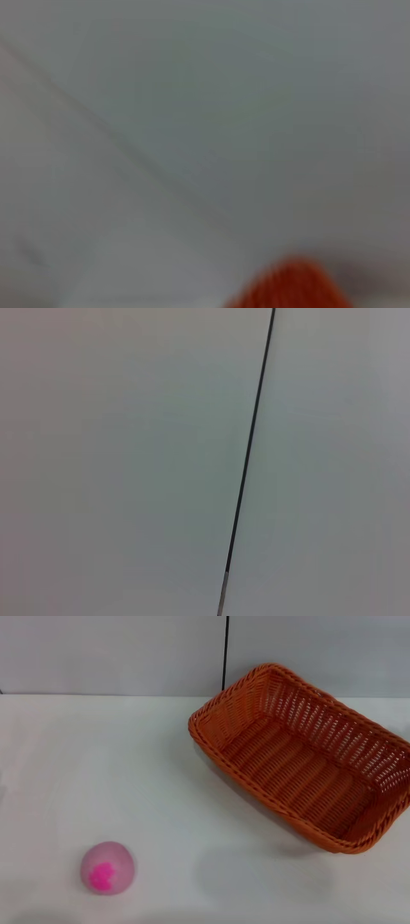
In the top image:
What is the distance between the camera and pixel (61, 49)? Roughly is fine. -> 14 in
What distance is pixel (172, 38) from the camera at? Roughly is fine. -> 12 in
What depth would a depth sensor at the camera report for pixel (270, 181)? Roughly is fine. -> 15 in
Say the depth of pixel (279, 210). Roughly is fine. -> 16 in
